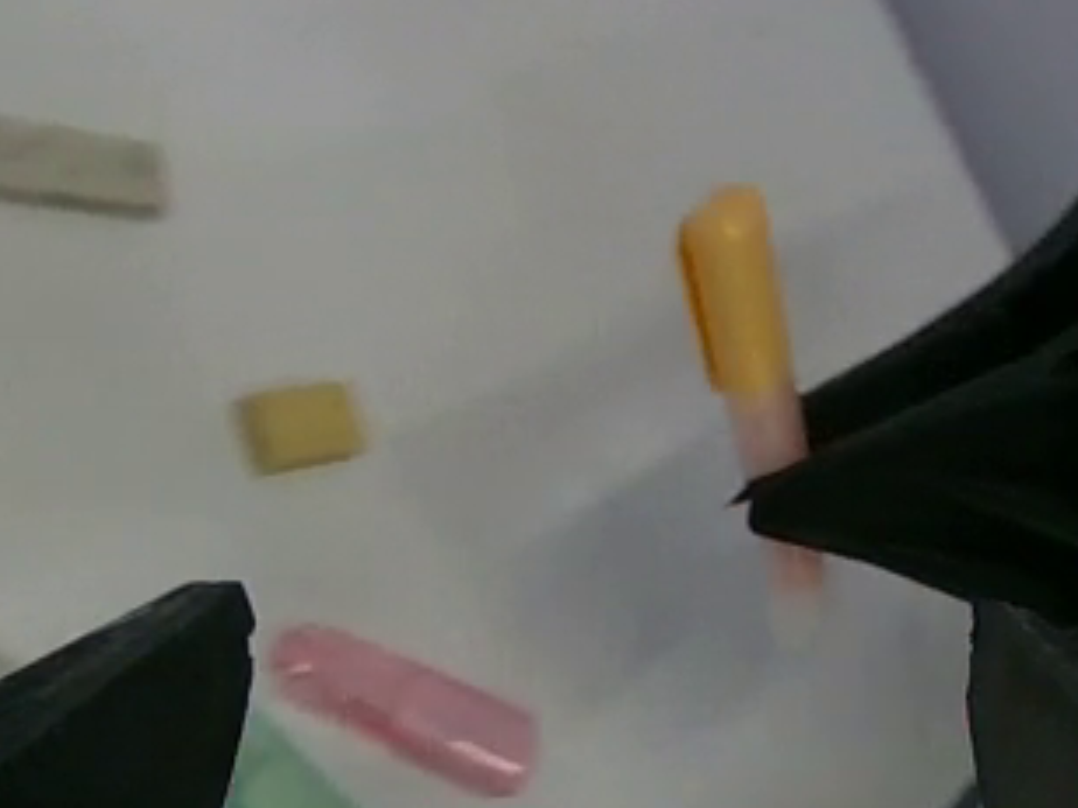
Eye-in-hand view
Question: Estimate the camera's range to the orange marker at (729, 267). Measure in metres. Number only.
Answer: 0.286

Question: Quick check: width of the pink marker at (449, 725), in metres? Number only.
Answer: 0.024

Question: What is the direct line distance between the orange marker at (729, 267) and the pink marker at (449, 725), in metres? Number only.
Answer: 0.175

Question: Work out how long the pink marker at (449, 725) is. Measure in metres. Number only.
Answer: 0.086

